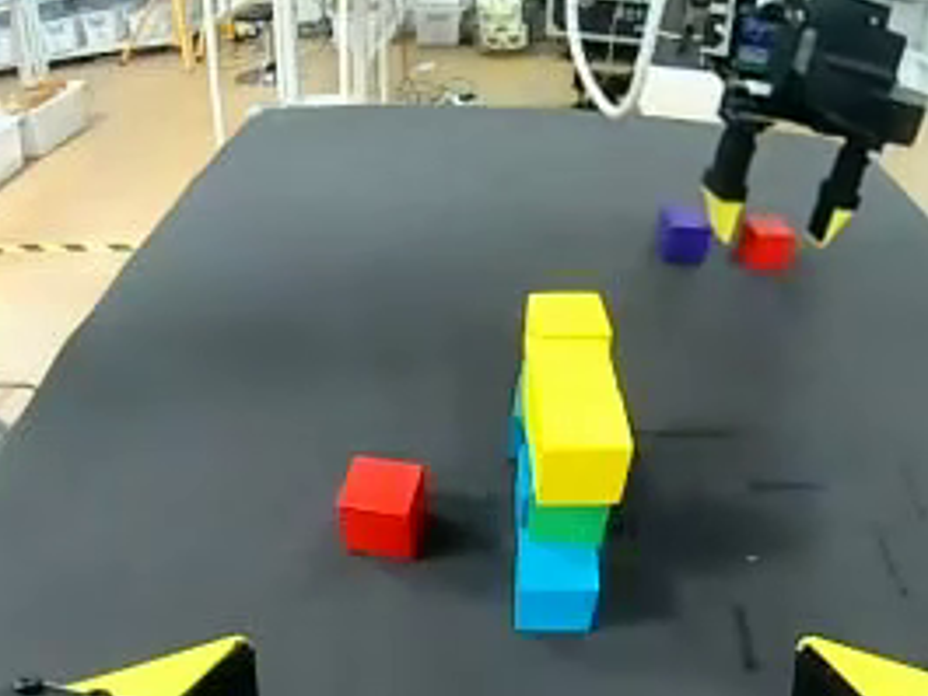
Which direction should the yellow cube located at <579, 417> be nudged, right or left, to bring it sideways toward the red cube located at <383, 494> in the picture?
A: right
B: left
B

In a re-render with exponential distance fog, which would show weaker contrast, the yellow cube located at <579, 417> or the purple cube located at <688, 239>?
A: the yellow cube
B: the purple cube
B

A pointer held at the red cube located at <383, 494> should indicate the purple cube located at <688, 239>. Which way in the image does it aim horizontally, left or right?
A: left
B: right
B

